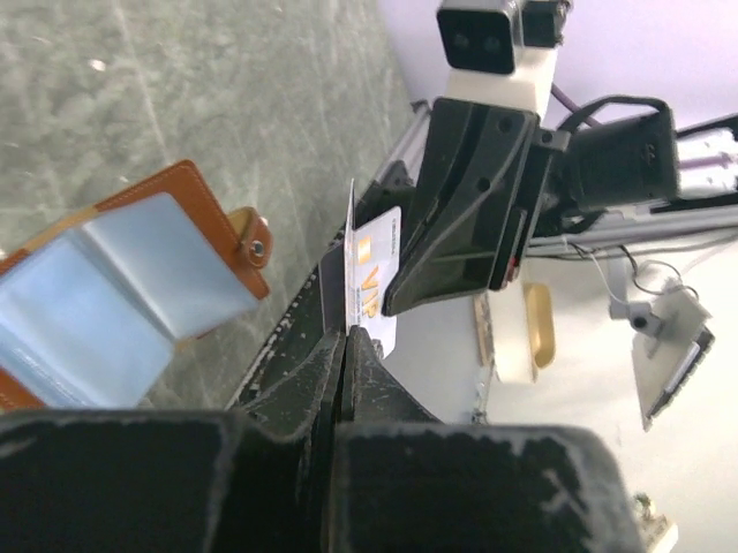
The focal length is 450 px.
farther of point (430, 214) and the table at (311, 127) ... the table at (311, 127)
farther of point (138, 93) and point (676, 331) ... point (676, 331)
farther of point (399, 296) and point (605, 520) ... point (399, 296)
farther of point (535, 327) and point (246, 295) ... point (535, 327)
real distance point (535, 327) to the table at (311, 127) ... 74.2 cm
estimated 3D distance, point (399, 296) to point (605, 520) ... 18.8 cm
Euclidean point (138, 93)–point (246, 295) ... 15.1 cm
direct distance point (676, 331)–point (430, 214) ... 69.7 cm
